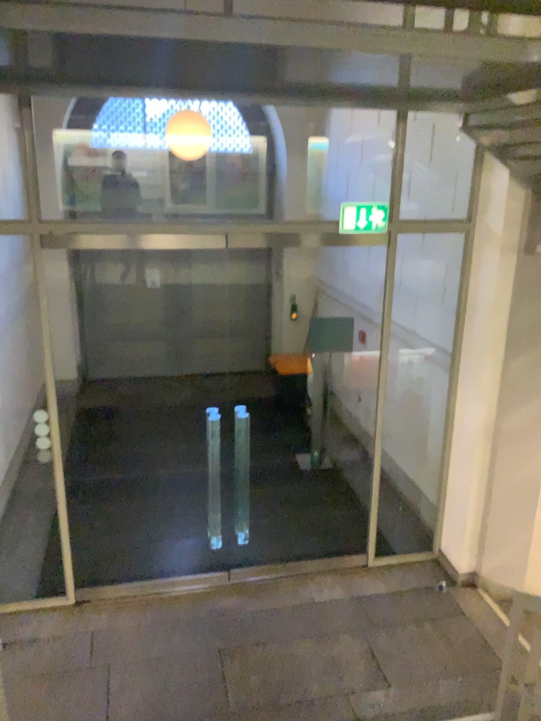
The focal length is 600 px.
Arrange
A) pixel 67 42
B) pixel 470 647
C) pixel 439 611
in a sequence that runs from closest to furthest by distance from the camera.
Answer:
1. pixel 67 42
2. pixel 470 647
3. pixel 439 611

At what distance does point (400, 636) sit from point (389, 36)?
4021mm

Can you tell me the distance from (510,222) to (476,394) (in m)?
1.31

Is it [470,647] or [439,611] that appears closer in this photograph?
[470,647]

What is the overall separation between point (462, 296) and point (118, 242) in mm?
2629

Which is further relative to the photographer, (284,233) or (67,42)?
(284,233)

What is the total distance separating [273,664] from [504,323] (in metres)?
2.97

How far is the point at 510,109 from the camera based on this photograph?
3.34m

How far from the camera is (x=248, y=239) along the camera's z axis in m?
4.48

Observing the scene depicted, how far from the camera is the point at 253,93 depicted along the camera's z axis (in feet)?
10.1

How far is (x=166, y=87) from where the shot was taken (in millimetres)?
2957

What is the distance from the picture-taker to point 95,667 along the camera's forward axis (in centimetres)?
419

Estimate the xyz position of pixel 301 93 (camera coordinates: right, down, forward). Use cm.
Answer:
(16, -131, 304)

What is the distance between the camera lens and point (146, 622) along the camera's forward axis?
182 inches

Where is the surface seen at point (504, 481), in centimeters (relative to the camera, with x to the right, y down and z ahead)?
(187, 103, 480)

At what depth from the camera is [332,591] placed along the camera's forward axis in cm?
497

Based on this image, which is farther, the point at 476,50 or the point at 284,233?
the point at 284,233

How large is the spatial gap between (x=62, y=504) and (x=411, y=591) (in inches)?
114

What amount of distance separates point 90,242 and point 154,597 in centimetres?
284

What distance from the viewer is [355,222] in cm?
448

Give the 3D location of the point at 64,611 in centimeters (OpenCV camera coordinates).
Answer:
(-159, 201, 470)

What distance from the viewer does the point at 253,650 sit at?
438 cm

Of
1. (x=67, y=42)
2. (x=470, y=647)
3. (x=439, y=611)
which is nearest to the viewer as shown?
(x=67, y=42)
